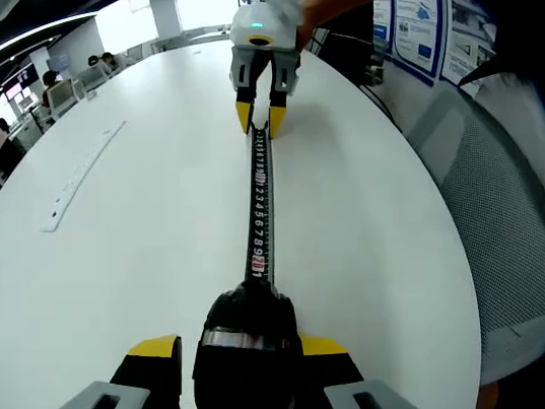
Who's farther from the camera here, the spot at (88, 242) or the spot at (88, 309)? the spot at (88, 242)
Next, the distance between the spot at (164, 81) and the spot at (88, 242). roughly 0.608 m
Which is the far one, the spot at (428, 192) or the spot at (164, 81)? the spot at (164, 81)
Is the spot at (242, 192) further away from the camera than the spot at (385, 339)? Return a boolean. true
